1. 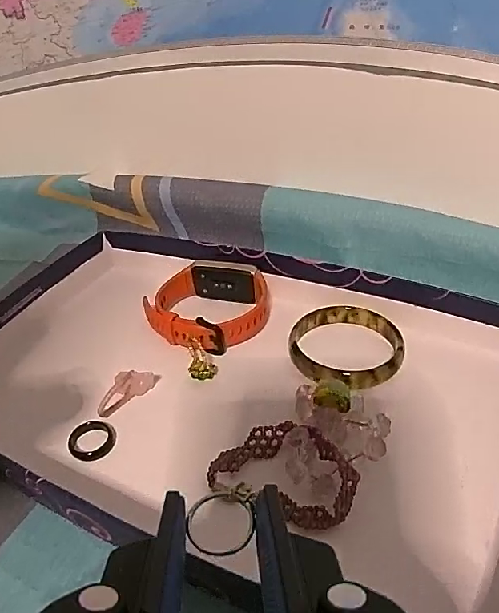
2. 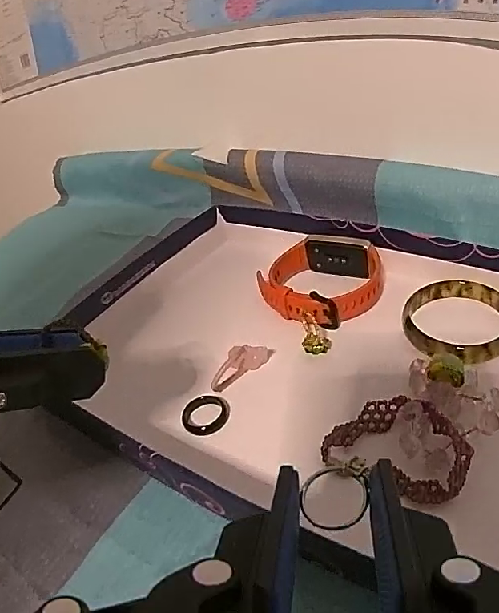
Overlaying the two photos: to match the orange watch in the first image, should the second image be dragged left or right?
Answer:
left
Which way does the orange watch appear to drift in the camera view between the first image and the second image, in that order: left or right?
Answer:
right
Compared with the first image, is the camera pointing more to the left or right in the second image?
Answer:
left
